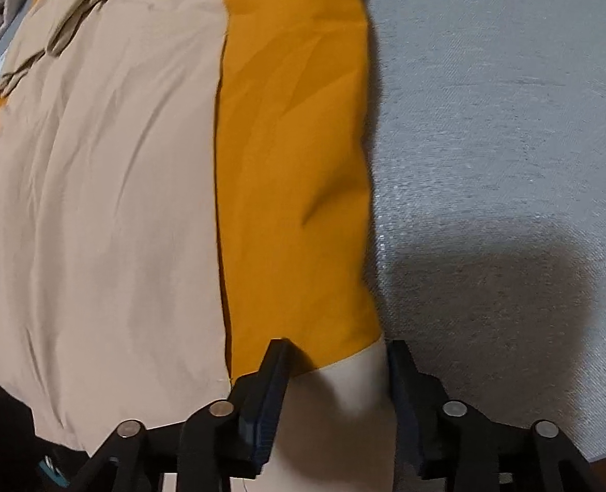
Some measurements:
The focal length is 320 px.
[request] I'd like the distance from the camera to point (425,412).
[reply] Estimated at 7.1 cm.
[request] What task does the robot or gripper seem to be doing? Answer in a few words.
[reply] Handling cloth, possibly folding a garment.
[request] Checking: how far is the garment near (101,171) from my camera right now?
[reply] Roughly 18.2 cm.
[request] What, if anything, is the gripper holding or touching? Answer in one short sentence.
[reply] Its open fingers are on either side of the end of the beige and mustard-yellow cloth, but I can't tell if they are touching it.
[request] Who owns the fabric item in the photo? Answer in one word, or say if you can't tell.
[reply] Unknown
